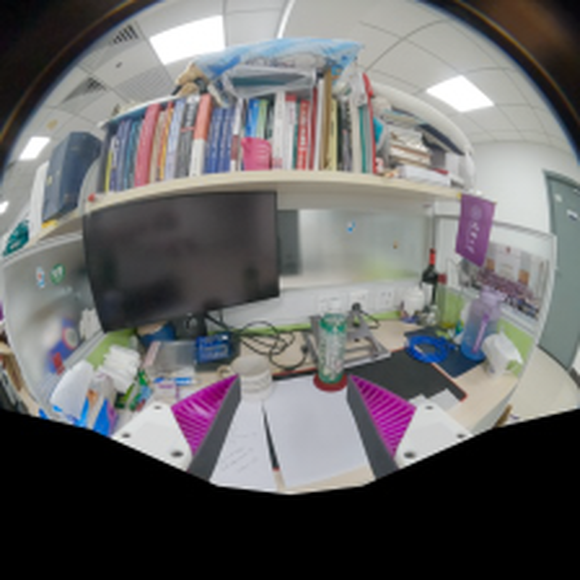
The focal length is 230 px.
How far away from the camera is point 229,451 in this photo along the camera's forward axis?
33.1 cm

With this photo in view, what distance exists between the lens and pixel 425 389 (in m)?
0.446

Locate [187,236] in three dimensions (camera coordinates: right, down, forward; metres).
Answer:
(-0.259, -0.132, 0.519)

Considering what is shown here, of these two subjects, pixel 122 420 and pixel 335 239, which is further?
pixel 335 239

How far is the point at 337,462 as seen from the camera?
0.305 metres

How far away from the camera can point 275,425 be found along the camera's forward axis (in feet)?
1.316

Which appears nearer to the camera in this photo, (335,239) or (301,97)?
(301,97)

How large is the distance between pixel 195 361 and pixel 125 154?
24.48 inches

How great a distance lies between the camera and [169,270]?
0.521m

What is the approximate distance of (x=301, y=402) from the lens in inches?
18.33

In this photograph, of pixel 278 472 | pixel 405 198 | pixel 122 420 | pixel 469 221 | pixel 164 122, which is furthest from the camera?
pixel 405 198

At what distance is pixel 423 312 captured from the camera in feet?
2.429

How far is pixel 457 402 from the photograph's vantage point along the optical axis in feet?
1.221

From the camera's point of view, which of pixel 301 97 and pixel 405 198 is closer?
pixel 301 97

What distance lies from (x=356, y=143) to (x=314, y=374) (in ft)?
1.953

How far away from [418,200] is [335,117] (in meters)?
0.477

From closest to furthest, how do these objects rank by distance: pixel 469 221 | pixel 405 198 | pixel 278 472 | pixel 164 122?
pixel 278 472 < pixel 164 122 < pixel 469 221 < pixel 405 198

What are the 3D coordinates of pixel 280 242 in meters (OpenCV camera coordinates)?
(-0.032, -0.153, 0.724)

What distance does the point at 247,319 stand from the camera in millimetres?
763

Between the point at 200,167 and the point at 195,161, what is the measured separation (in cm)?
1.9

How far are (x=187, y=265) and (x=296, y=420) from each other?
0.453 m

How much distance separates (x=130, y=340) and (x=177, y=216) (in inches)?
16.76

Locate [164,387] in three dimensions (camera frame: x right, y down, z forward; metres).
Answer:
(-0.311, 0.241, 0.457)
